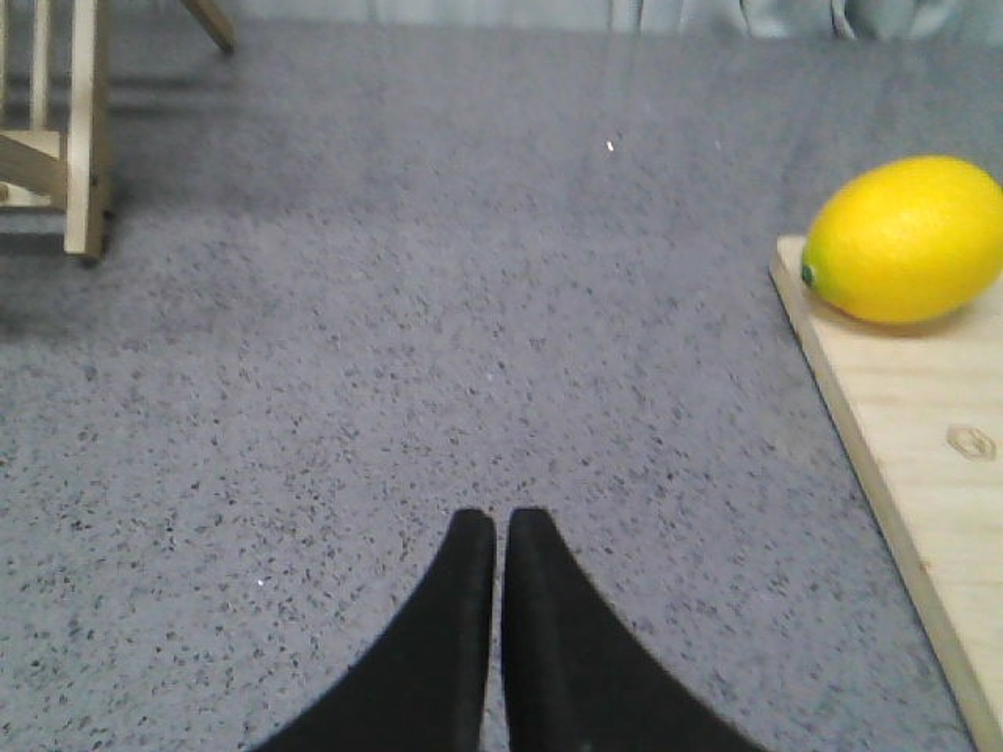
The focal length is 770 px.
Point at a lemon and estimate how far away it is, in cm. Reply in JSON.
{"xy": [903, 246], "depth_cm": 31.0}
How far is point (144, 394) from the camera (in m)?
0.330
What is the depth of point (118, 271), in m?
0.393
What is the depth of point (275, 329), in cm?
36.3
